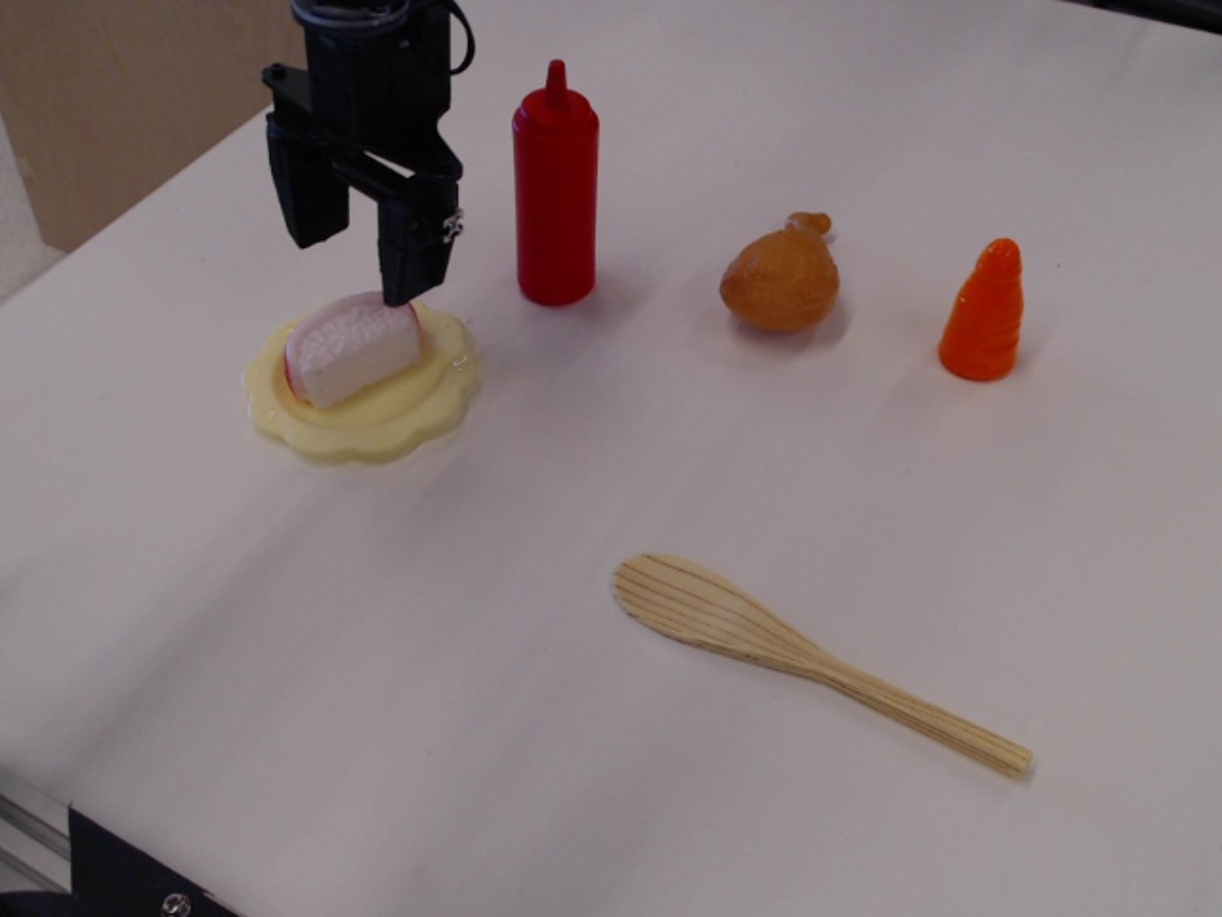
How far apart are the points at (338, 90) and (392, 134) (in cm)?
2.4
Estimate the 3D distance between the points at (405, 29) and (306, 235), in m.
0.108
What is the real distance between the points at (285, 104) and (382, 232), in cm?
7.4
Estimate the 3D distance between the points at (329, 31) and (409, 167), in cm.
5.1
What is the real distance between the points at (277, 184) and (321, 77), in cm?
6.4
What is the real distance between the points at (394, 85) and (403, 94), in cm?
0.7
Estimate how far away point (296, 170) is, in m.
0.457
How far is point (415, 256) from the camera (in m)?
0.448
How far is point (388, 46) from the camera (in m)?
0.405
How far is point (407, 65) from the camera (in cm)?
41.7
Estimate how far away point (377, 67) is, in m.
0.406
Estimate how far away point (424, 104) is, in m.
0.434
